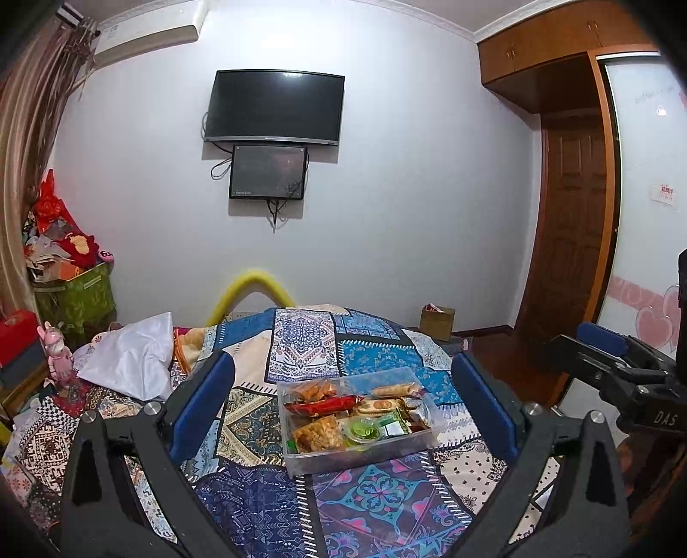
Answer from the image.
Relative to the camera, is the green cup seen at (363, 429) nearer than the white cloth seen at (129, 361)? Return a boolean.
True
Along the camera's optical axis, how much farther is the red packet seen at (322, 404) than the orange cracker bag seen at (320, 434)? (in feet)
0.2
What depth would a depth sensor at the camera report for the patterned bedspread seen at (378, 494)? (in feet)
0.9
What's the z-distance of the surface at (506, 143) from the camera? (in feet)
5.2
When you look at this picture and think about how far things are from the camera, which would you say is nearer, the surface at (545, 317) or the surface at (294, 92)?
surface at (294, 92)
